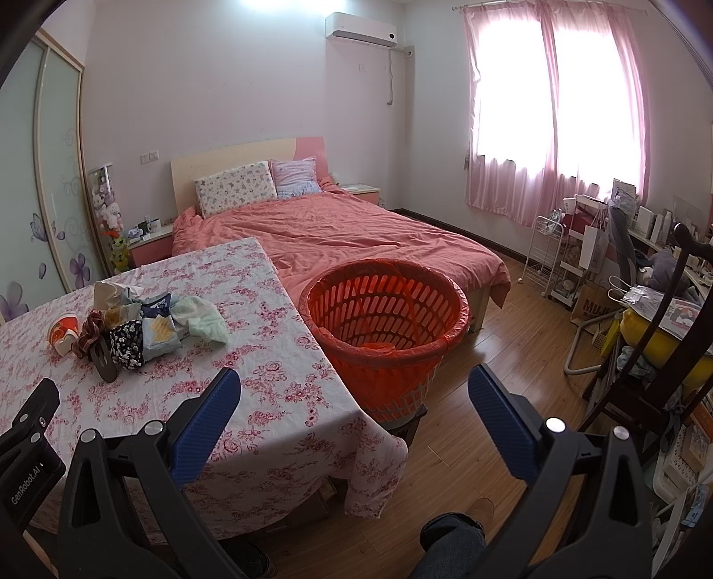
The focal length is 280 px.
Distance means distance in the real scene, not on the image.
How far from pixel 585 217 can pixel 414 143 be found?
217.4 centimetres

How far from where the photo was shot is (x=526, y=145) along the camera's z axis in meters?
1.765

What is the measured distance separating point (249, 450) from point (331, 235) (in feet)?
4.289

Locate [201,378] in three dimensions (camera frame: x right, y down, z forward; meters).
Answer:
(-0.182, 0.104, 0.274)

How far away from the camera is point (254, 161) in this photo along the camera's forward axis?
2126 millimetres

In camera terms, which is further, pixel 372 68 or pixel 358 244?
pixel 372 68

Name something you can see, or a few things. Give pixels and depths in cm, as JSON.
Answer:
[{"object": "bed", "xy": [356, 231], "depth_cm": 148.6}, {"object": "orange basket", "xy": [427, 356], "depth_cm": 33.1}]

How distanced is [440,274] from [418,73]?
10.513 feet

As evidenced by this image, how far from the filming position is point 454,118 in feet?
7.653

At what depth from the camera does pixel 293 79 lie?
2019 mm

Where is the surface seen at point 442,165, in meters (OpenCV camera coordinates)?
(0.942, -1.365, 2.684)

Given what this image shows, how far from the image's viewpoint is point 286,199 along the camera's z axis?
2.166m

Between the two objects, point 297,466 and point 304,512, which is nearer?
point 297,466

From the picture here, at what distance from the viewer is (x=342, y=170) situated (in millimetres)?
2763

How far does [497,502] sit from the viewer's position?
0.622 m

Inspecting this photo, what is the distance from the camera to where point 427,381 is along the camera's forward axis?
15.04 inches

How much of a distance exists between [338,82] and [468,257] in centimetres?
238.9

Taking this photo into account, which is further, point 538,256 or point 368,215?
point 538,256
